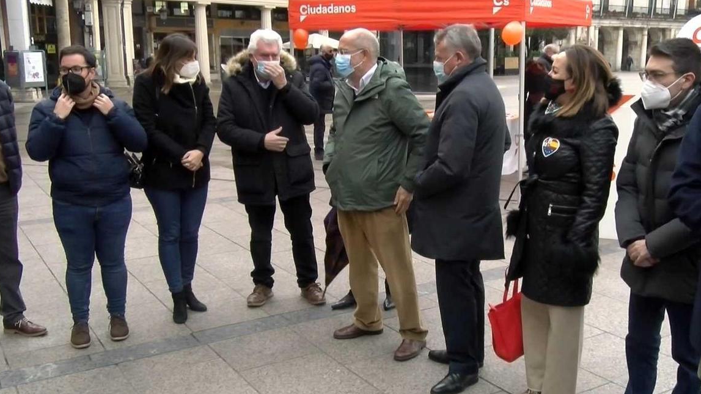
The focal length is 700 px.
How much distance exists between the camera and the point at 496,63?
36.5 meters

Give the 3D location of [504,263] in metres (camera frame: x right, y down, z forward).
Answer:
(1.28, 0.55, 5.82)

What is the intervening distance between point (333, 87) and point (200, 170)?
674 cm

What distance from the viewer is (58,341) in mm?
4318

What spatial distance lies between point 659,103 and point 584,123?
1.02 feet

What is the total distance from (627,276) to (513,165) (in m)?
6.29

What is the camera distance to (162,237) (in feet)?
14.9

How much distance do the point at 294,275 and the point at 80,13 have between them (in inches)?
1008

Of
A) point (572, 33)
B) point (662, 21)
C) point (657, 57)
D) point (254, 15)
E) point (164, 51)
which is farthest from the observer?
point (662, 21)

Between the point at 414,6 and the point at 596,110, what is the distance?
19.1ft

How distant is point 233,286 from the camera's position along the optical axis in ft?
17.5

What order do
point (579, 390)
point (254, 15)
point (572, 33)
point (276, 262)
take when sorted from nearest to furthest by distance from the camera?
point (579, 390), point (276, 262), point (572, 33), point (254, 15)

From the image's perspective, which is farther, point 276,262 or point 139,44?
point 139,44

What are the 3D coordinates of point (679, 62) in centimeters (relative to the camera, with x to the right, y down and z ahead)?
(135, -55, 287)

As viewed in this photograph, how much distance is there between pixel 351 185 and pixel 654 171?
64.6 inches

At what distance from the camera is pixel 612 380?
3.72m

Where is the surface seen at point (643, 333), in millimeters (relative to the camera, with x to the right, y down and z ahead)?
(1301, 604, 3108)

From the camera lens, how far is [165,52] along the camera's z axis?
432 centimetres

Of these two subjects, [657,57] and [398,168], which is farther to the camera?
[398,168]

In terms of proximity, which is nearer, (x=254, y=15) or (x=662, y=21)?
(x=254, y=15)

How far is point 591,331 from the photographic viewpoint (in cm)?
438

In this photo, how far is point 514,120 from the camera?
9520 mm

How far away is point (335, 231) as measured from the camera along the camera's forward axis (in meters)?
4.81
